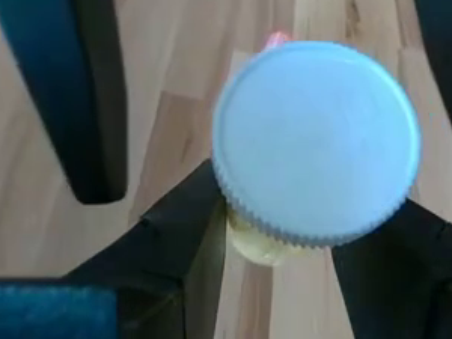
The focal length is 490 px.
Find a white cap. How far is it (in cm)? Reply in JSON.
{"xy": [315, 122], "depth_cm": 6.9}
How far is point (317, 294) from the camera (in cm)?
27.7
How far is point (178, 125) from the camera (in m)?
0.32
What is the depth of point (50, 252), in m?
0.26
